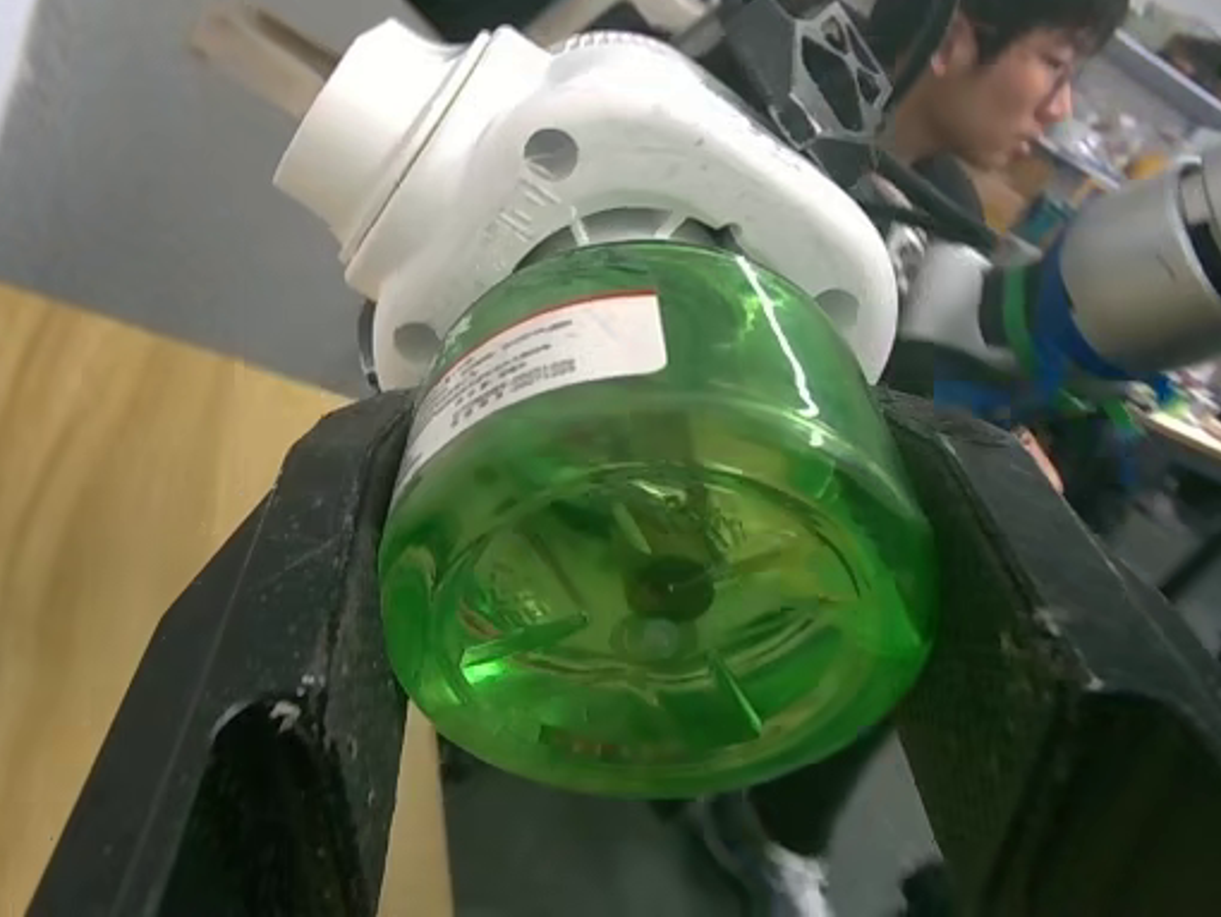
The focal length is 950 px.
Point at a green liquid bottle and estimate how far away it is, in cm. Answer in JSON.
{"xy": [659, 544], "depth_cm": 7.0}
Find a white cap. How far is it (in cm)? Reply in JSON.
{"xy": [377, 108], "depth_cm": 13.3}
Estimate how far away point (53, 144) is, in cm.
68.0
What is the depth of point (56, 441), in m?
0.42
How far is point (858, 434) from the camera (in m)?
0.07
